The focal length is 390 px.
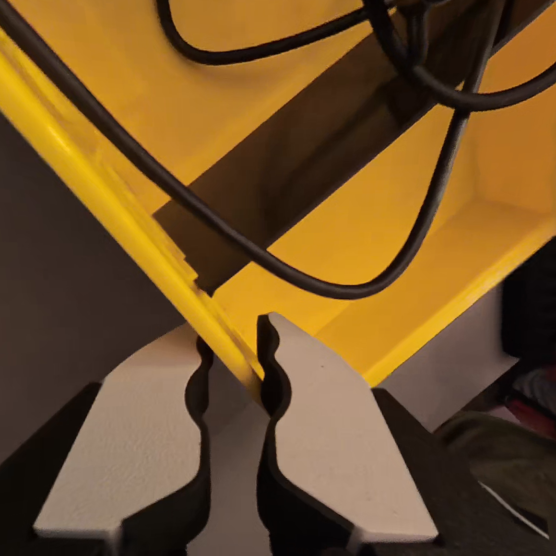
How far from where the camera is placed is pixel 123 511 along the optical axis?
0.186 ft

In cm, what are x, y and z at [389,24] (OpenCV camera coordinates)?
(2.8, -6.3, 11.7)

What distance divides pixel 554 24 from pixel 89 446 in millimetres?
255

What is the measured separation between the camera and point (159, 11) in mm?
153

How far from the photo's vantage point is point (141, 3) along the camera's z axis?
153 millimetres

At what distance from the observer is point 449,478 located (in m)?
0.070

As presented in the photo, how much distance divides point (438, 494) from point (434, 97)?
0.353ft

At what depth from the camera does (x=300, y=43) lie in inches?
6.66

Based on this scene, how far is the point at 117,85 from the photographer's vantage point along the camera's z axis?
0.156 meters

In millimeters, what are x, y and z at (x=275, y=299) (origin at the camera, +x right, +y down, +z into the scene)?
(-2, 15, 231)

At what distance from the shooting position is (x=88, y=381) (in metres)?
0.188

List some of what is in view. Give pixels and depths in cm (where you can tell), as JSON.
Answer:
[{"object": "yellow plastic bin", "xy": [100, 164]}, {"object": "dark divider", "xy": [329, 149], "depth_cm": 14.7}]

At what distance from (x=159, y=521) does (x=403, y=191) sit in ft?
0.768

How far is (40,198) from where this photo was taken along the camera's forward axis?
0.502ft
